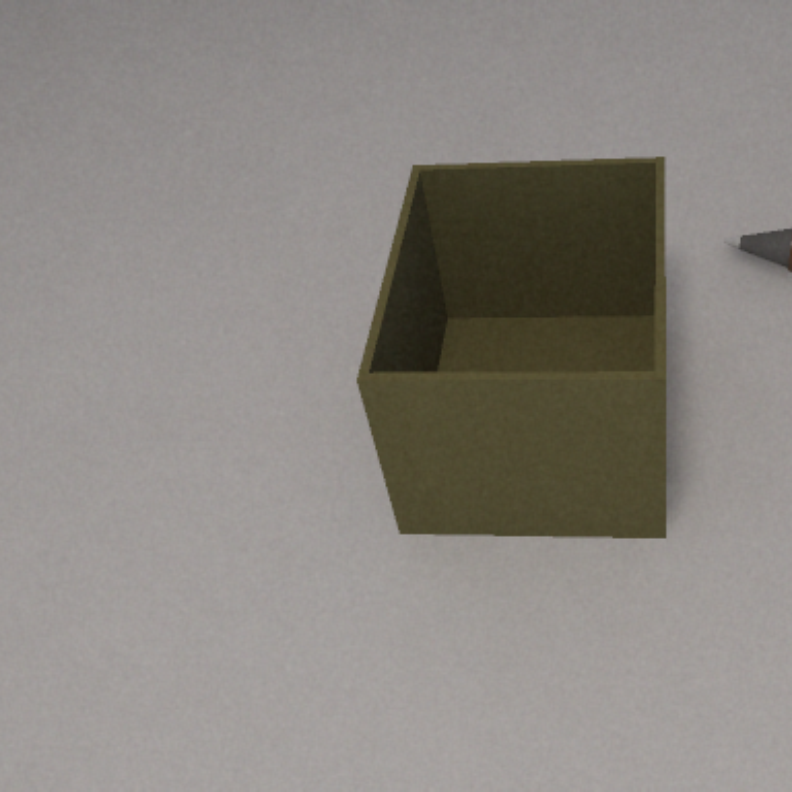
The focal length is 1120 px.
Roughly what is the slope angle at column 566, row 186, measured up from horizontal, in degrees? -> 90
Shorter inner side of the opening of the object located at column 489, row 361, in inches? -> 2.6
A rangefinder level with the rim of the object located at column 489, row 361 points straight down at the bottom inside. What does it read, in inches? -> 2.2
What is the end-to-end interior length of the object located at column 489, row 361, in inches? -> 3.1
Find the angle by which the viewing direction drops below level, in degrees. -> 45
